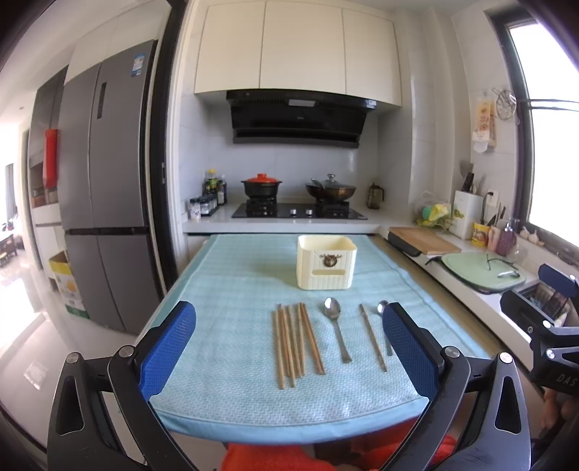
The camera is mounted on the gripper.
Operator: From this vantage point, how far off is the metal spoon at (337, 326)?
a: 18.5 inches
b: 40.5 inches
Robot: a: 18.5 inches
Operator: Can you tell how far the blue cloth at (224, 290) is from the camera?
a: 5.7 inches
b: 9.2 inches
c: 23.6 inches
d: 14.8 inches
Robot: c: 23.6 inches
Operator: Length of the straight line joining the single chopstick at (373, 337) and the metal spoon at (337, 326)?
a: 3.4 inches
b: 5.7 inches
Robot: a: 3.4 inches
